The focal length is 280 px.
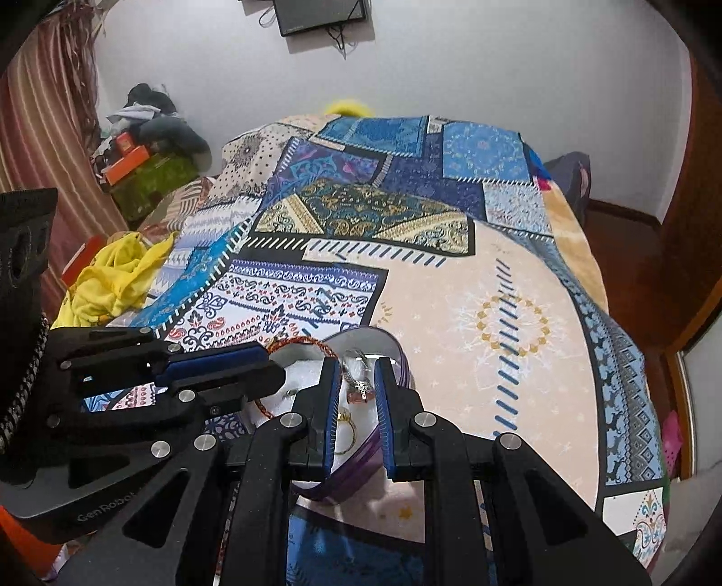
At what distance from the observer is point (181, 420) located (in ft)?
0.263

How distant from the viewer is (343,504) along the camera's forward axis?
0.115 m

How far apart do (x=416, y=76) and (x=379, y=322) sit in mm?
1282

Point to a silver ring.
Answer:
(359, 377)

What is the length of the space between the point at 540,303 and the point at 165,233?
41.71 inches

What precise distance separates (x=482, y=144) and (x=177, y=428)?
2.201ft

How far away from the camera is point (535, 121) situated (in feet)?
3.007

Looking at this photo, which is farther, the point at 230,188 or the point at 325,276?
the point at 230,188

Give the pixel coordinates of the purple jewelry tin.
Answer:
(397,356)

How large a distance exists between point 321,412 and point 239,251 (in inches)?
10.03

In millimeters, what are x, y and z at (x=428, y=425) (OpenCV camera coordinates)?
(22, 37, 74)

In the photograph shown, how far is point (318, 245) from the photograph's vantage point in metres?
0.268

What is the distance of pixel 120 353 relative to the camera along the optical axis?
9.7 centimetres

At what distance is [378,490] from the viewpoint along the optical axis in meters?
0.116

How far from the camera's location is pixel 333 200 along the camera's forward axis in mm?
304

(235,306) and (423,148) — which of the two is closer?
(235,306)

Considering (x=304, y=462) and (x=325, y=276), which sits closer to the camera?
(x=304, y=462)

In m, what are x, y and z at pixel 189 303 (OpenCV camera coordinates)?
(-0.160, 0.005, 0.243)

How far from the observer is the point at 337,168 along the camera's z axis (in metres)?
0.491
